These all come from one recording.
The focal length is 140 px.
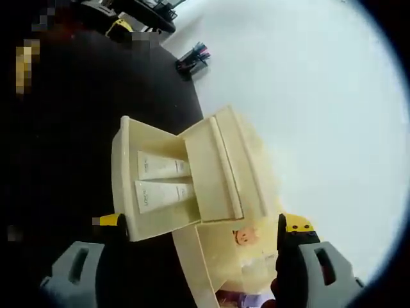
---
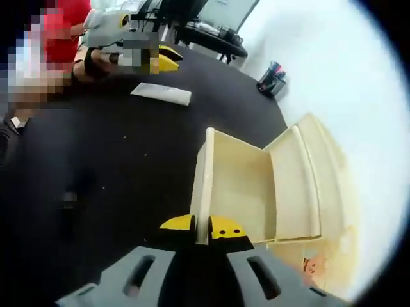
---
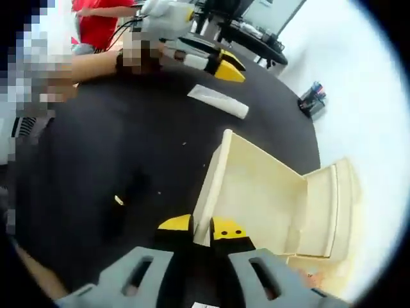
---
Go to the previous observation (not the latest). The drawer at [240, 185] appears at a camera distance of 17.2 cm.
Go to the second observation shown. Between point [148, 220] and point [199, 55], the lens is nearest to point [148, 220].
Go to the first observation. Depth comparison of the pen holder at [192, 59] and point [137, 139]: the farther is the pen holder at [192, 59].
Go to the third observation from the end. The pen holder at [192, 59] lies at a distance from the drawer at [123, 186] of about 50.6 cm.
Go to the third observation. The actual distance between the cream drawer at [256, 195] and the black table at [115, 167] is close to 19.7 cm.
